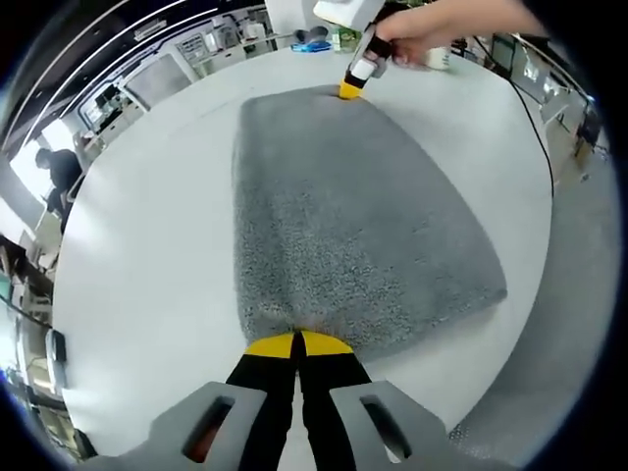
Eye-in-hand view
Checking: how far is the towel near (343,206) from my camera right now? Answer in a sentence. From the viewpoint of this photo, the towel near (343,206) is 14.7 cm away.
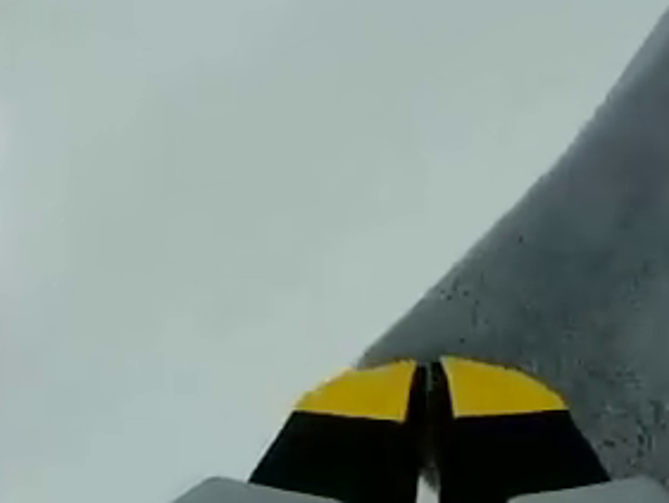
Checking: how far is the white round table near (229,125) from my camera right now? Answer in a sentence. From the viewpoint of this photo, the white round table near (229,125) is 24.6 cm away.
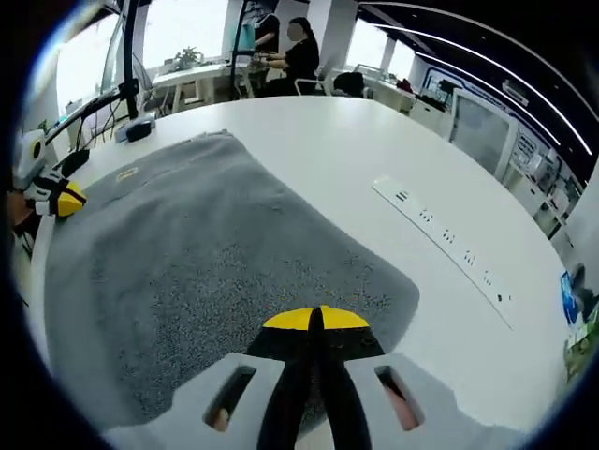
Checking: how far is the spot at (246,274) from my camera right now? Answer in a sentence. From the viewpoint of this photo, the spot at (246,274) is 13.5 cm away.
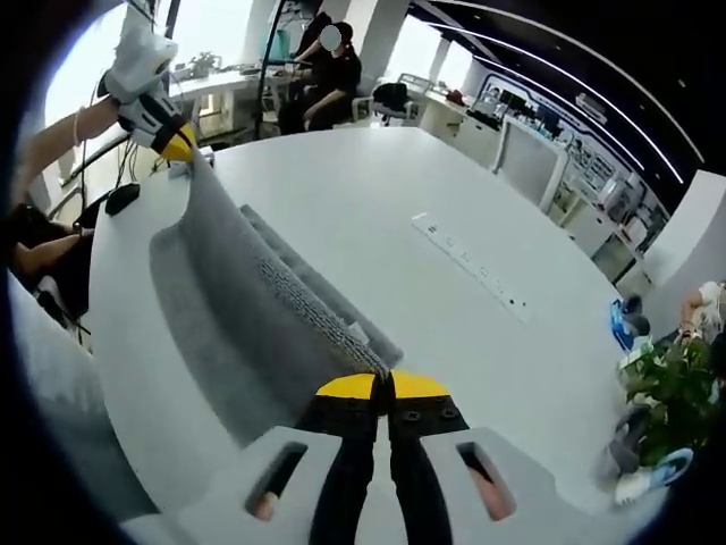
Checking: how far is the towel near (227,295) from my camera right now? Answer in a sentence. From the viewpoint of this photo, the towel near (227,295) is 18.9 cm away.
